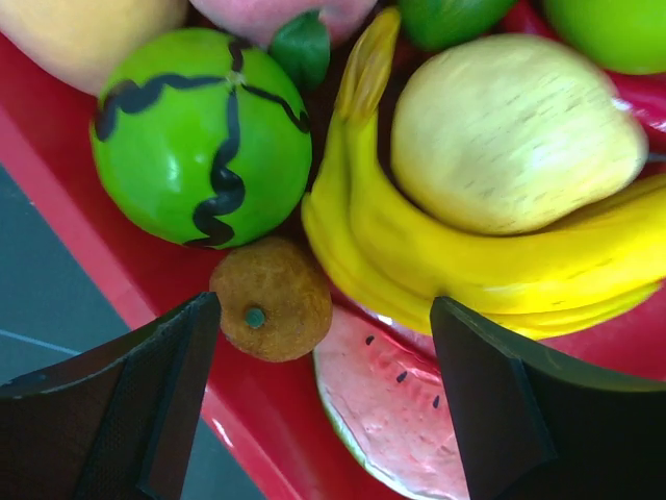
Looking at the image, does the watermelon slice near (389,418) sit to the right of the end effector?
Yes
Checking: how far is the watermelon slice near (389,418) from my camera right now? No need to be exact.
20 cm
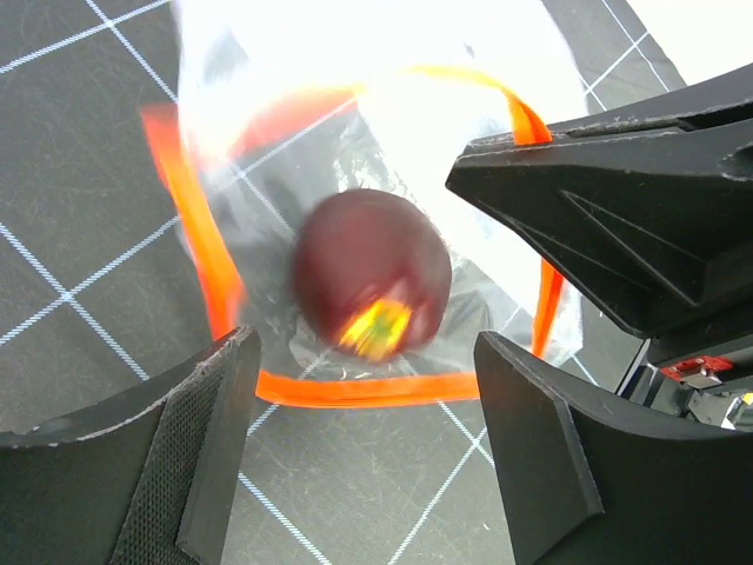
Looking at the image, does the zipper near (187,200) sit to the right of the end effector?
No
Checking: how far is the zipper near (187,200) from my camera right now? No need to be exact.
25 cm
